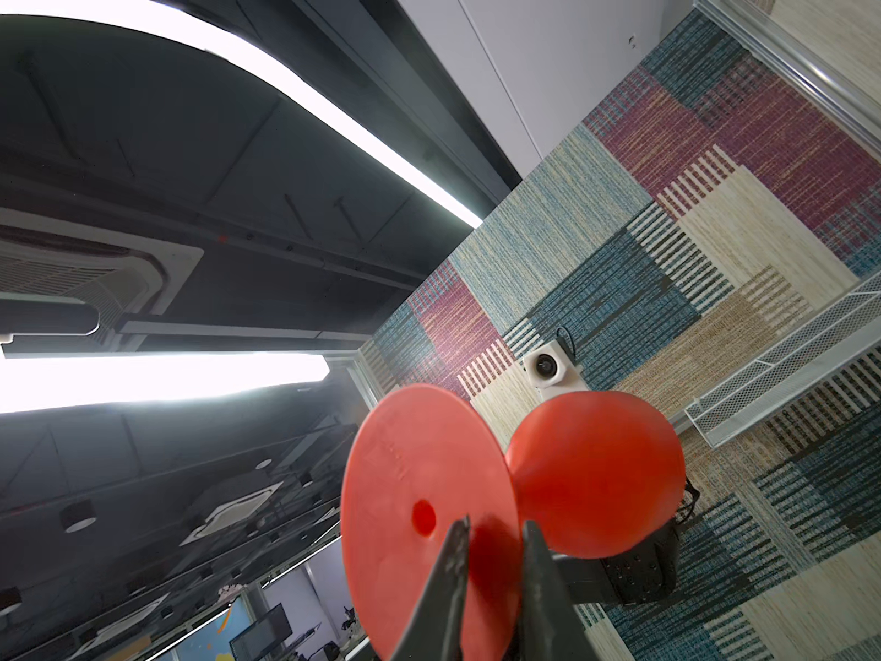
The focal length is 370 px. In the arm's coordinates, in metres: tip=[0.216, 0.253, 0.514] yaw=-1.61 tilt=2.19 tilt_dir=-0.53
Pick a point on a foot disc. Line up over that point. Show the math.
Foot disc: pixel (418, 458)
Where the gripper would land: (489, 538)
Offset right in the image ≈ -0.006 m
Offset up in the image ≈ 0.008 m
Image right, in the arm's axes = (cos(yaw), sin(yaw)) = (cos(-1.61), sin(-1.61)) = (-0.039, -0.999)
Image up, in the arm's axes = (-sin(yaw), cos(yaw)) = (0.999, -0.039)
Move = offset right × image right + offset up × image up = -0.006 × (-0.039, -0.999) + 0.008 × (0.999, -0.039) = (0.008, 0.006) m
New position = tip + move = (0.216, 0.253) + (0.008, 0.006) = (0.224, 0.259) m
Distance to move = √(0.008² + 0.006²) = 0.010 m
Lined up before the move (within 0.02 m)? 0.010 < 0.02, so yes
